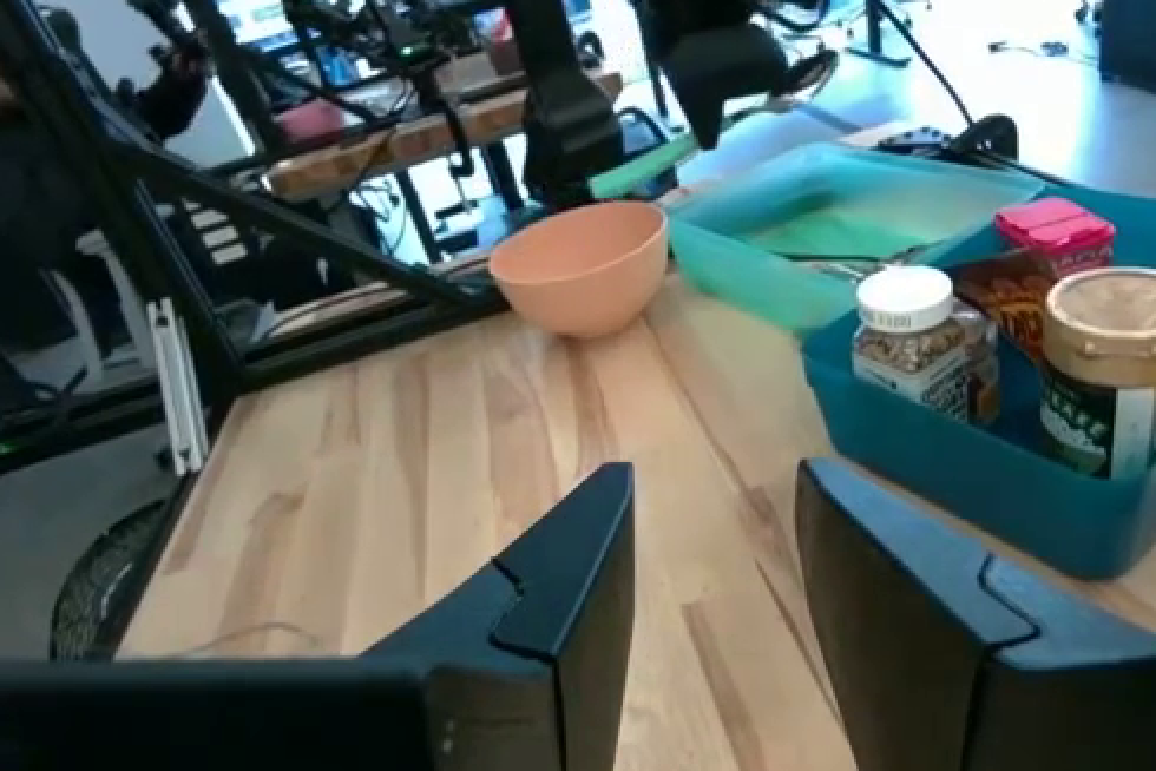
Input: Sweeping across the picture rightward, which of the white-capped jar @ (907, 343) or the tan lid @ (1124, 366) gets touched last?
Output: The tan lid
Input: Is the pink box @ (1055, 229) less or more of a hazard to an arm working on the left side of the view than to one on the right?
Output: Less
Input: If the tan lid @ (1124, 366) is dragged toward the white-capped jar @ (907, 343), which side of the tan lid @ (1124, 366) trails, left or right?
Output: Right
